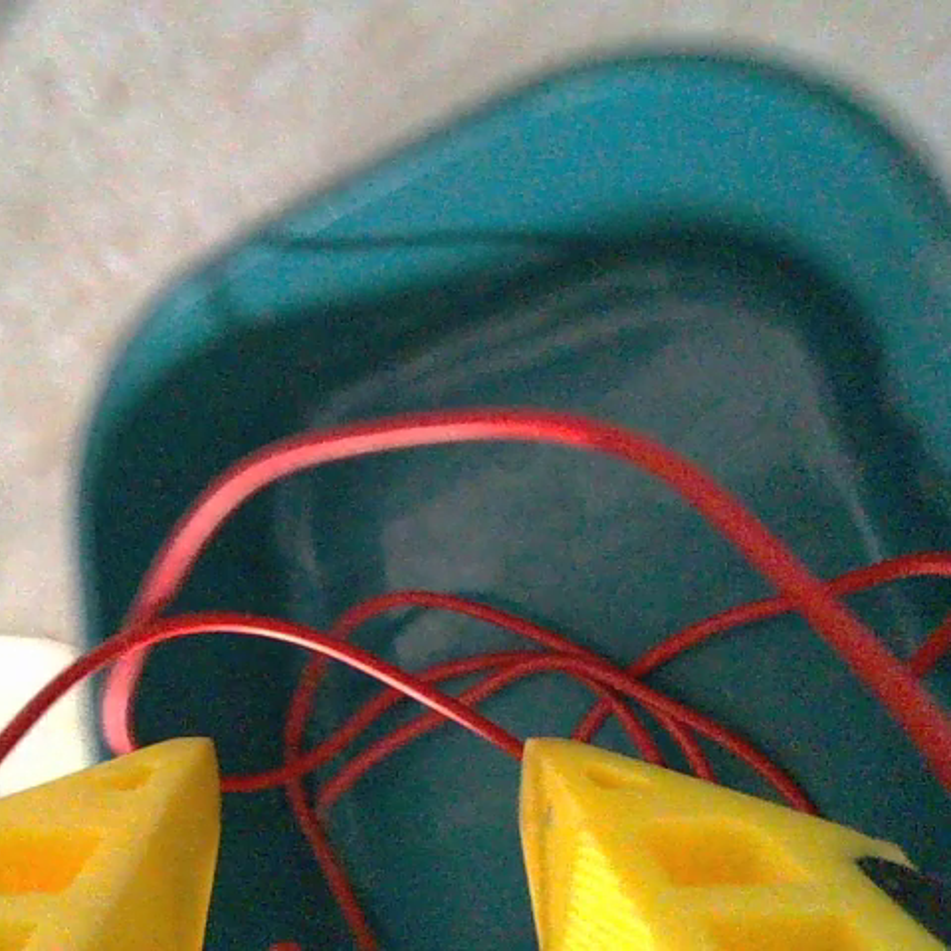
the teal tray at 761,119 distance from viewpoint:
114 millimetres
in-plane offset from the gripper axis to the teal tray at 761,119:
right by 58 millimetres, then up by 71 millimetres
